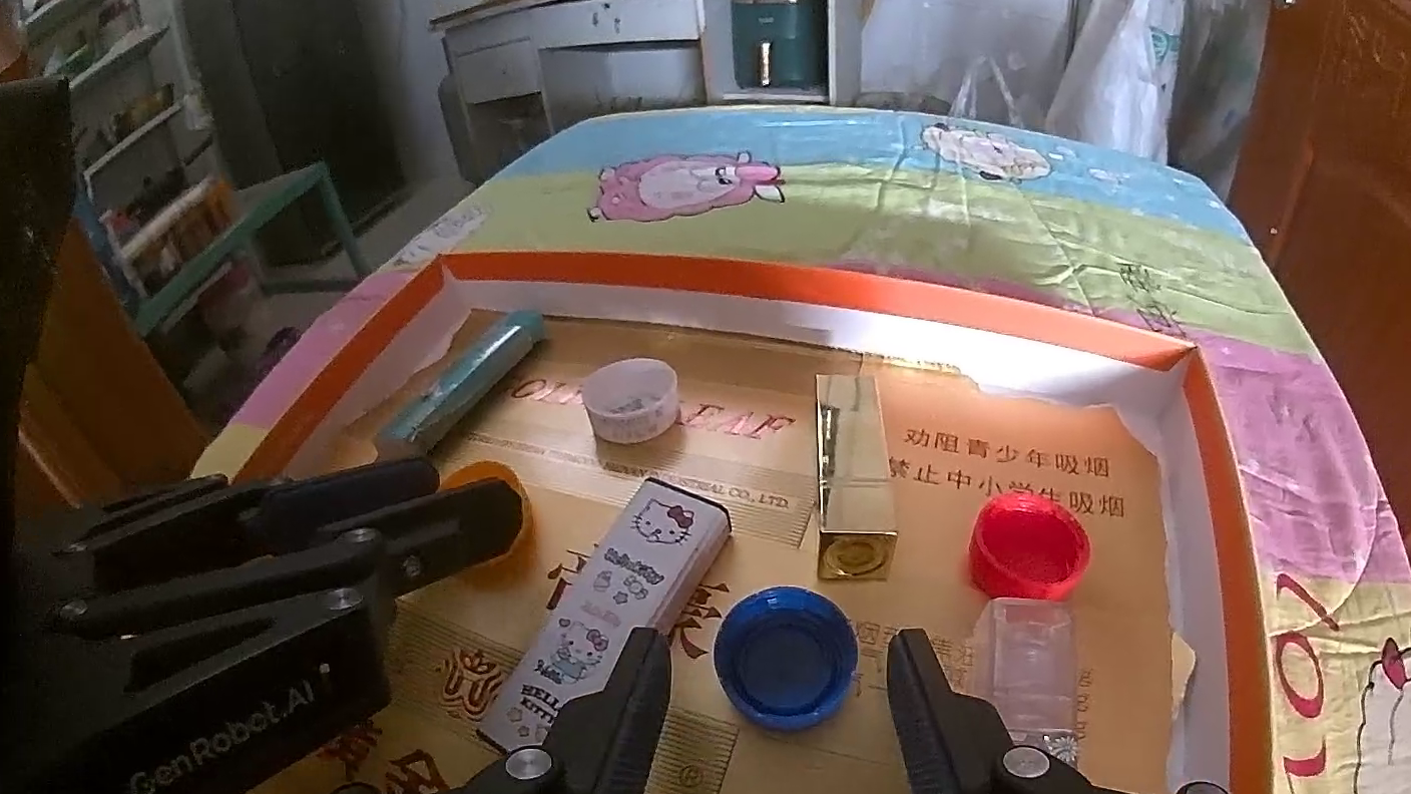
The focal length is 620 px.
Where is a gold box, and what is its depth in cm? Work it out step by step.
Position in the image: (853, 480)
Edges: (816, 478), (889, 477)
Size in pixels = √((889 − 816)² + (478 − 477)²) = 73 px
True size ≈ 1.8 cm
Depth = focal length × true size ÷ size in pixels = 620 × 1.8 ÷ 73 = 15.3 cm
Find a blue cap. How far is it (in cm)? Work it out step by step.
Position in the image: (786, 661)
Edges: (785, 585), (785, 732)
Size in pixels = 732 − 585 = 147 px
True size ≈ 3.2 cm
Depth = focal length × true size ÷ size in pixels = 620 × 3.2 ÷ 147 = 13.5 cm
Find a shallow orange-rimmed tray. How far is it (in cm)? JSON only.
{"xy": [796, 280], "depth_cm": 19.7}
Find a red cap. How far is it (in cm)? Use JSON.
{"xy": [1028, 545], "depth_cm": 14.9}
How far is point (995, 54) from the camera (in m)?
1.419
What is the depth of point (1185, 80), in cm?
95.8
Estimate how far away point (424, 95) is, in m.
1.881
